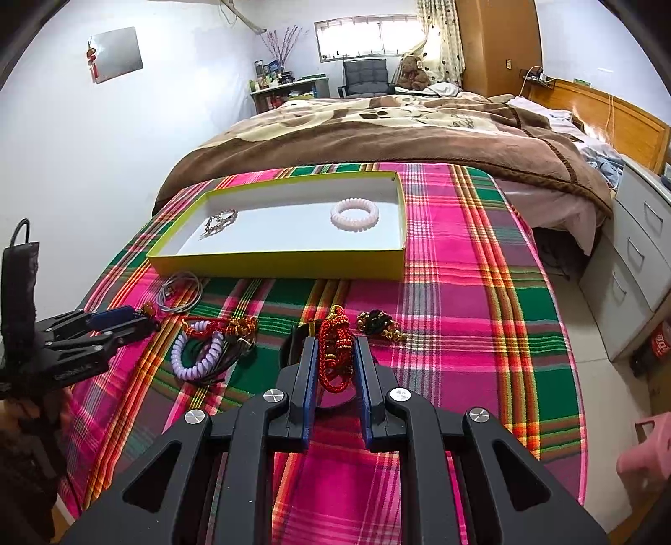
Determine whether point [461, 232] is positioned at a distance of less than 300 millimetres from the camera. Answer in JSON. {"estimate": true}
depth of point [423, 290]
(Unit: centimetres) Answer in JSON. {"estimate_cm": 19.6}
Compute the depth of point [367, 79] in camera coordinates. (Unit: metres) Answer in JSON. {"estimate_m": 2.043}
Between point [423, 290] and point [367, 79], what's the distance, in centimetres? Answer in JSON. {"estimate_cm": 279.6}
